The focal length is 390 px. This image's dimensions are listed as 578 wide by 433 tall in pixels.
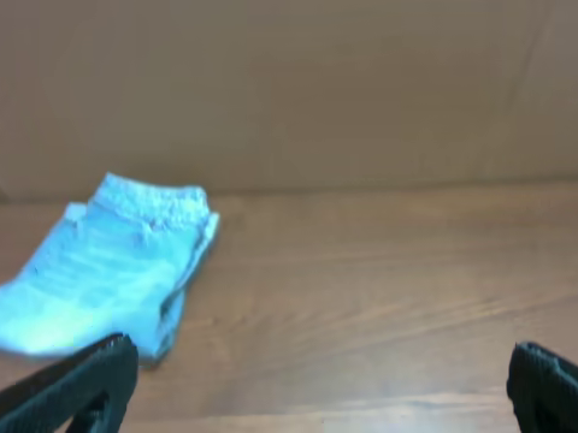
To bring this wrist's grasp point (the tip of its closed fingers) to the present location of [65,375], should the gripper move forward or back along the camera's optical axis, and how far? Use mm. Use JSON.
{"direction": "back", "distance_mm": 20}

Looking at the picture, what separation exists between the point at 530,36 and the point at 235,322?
0.55 metres

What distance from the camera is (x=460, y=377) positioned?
42.0 cm

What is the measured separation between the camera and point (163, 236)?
0.55 metres

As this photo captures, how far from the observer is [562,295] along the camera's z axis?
19.63 inches

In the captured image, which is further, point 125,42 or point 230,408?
point 125,42

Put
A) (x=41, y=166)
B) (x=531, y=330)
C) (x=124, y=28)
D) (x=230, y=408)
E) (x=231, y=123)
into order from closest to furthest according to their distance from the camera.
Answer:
(x=230, y=408), (x=531, y=330), (x=124, y=28), (x=231, y=123), (x=41, y=166)

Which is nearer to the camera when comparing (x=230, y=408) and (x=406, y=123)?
(x=230, y=408)

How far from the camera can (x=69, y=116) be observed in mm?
580

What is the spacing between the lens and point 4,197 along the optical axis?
68.8 centimetres

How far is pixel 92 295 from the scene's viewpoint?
0.49 meters

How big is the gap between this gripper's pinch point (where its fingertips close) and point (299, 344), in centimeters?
38.6

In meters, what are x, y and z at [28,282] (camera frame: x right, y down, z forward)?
(-0.317, 0.080, 0.505)

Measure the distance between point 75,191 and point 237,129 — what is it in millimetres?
303

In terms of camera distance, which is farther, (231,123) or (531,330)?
(231,123)

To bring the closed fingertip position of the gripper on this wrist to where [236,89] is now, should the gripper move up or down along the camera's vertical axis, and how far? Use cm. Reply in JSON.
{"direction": "up", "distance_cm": 21.1}

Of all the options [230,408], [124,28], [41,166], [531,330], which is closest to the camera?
[230,408]

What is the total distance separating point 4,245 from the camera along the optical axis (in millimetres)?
611

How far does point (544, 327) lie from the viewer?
18.22 inches

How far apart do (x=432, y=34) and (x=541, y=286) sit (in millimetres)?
376

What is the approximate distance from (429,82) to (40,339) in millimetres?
586

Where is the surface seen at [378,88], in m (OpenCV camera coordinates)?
(0.130, -0.185, 0.556)

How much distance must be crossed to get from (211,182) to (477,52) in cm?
45.4

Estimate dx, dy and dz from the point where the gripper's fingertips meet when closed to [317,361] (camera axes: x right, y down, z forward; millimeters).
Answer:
(25, 132, 350)

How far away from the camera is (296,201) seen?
0.67 m

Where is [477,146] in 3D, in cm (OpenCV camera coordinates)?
(31.9, -12.0, 63.6)

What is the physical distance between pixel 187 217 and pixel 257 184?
0.16 metres
